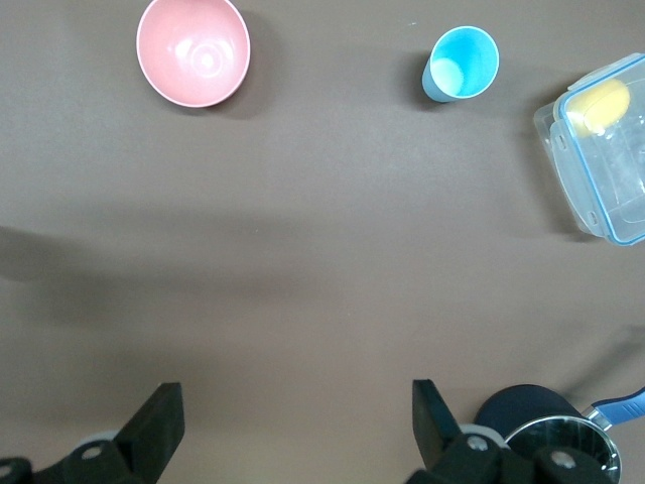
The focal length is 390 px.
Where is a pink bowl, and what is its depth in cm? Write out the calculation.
Position in the image: (194, 44)
Edge pixels: (137, 53), (249, 53)
Size in pixels = 249 − 137 = 112 px
Actual size ≈ 13.1 cm
Depth = focal length × actual size ÷ size in pixels = 390 × 13.1 ÷ 112 = 45.6 cm
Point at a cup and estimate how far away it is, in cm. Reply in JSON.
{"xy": [462, 66], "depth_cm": 50.0}
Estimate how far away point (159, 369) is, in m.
0.588
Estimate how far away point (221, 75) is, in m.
0.497
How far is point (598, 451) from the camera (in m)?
0.513
